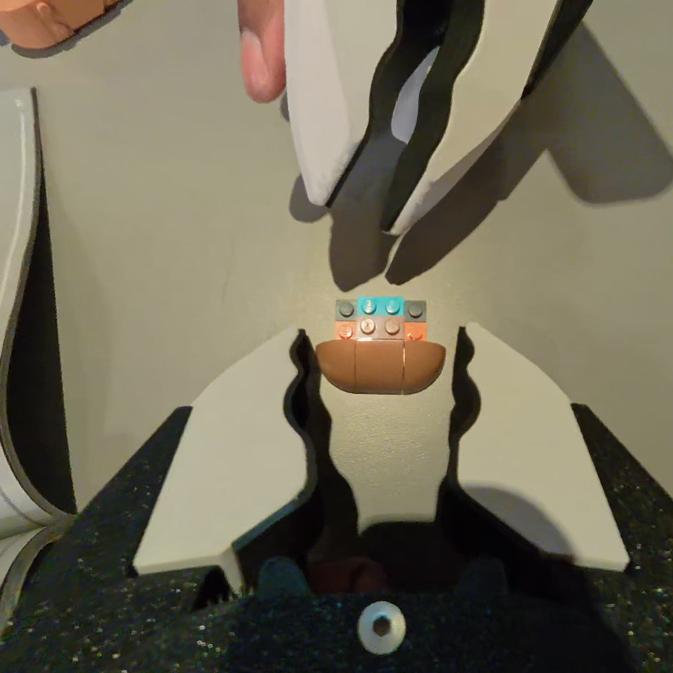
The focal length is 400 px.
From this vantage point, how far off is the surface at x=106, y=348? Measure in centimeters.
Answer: It's 15.9 centimeters away.
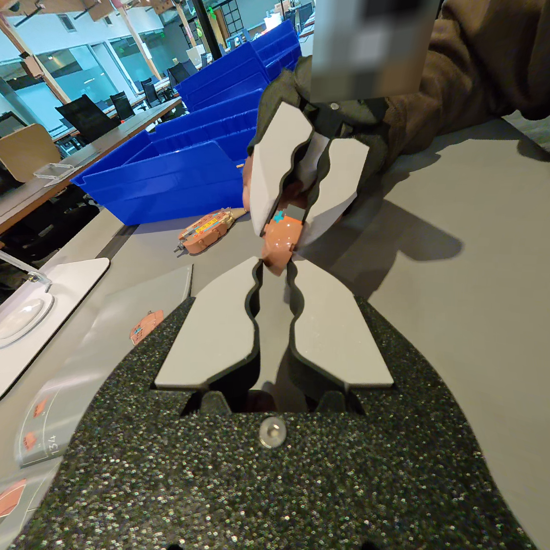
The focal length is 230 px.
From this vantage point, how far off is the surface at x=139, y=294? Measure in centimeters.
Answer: It's 28.6 centimeters away.
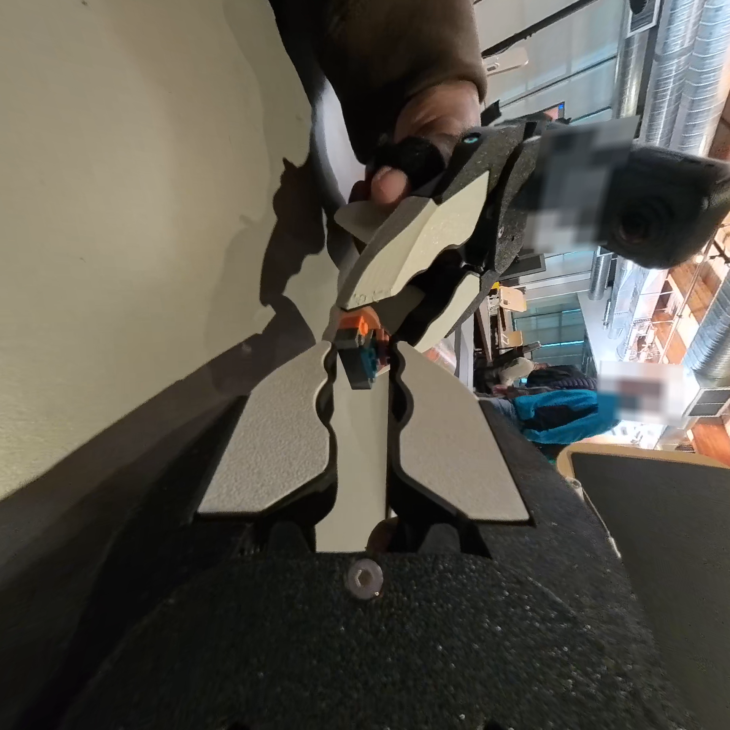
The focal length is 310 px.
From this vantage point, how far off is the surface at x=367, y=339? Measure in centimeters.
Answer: It's 13.2 centimeters away.
